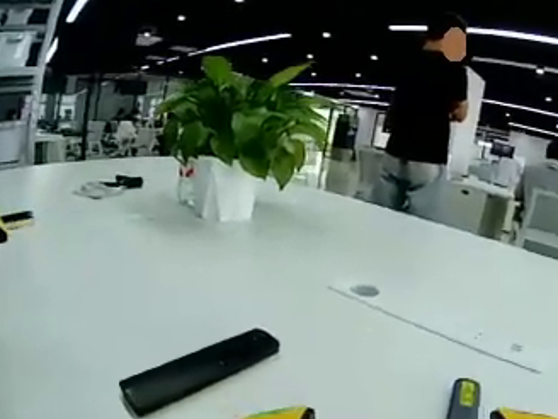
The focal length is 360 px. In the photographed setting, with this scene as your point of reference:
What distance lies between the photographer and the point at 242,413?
23.4 centimetres

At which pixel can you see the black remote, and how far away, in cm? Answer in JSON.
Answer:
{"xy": [198, 370], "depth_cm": 26.0}

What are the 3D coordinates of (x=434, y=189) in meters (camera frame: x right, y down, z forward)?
(0.849, -0.120, 1.841)

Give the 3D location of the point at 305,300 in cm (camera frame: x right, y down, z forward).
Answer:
(3.0, 10.9, 42.4)

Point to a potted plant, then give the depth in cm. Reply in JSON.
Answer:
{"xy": [237, 135], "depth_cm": 60.5}

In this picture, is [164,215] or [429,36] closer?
[164,215]

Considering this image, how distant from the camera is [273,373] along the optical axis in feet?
0.926

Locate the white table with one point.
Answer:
(39, 397)

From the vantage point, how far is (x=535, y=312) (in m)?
0.411

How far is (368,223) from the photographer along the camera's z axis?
844mm

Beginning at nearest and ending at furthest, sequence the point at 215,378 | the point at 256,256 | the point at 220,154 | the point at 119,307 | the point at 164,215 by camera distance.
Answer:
the point at 215,378 → the point at 119,307 → the point at 256,256 → the point at 220,154 → the point at 164,215

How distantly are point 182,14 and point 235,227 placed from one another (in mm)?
5338

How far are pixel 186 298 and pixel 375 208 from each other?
0.759m

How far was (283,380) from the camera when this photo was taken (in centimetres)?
27.3

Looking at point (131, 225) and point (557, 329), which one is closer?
point (557, 329)

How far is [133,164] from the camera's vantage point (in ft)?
4.920

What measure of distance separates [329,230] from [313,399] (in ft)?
1.696

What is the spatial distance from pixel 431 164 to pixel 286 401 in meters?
1.792

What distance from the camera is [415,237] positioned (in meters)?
0.765

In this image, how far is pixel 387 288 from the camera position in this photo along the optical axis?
1.561ft
